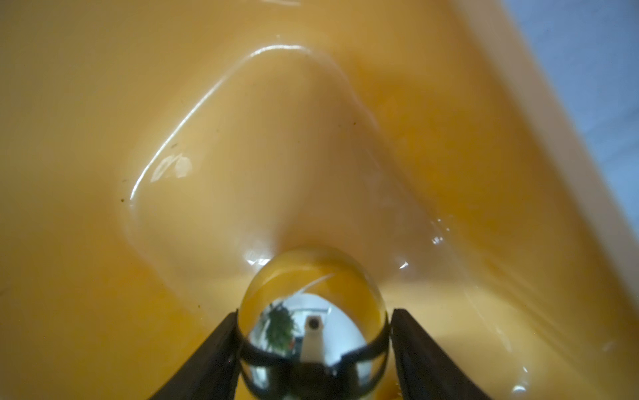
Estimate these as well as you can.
What is the depth value of point (x=367, y=233)?
approx. 11.0 centimetres
How far is point (x=230, y=189) from me, looking through this camera?
approx. 11.3 centimetres
i need the depth for point (x=243, y=164)
approx. 11.0 centimetres
i need the depth for the yellow tray @ (x=242, y=138)
approx. 10.7 centimetres
Estimate depth: point (x=414, y=279).
approx. 11.2 centimetres
Where along the depth axis is point (x=304, y=114), counting from the camera?
approx. 10.1 centimetres
